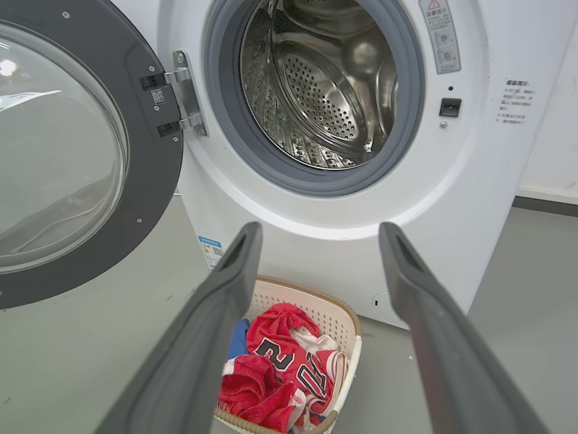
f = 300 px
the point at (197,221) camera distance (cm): 70.8
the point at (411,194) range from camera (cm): 43.7
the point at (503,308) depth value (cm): 64.7
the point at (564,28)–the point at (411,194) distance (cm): 25.1
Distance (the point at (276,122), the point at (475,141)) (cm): 56.8
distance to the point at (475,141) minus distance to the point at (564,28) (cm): 9.4
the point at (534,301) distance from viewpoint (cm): 64.8
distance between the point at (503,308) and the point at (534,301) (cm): 8.2
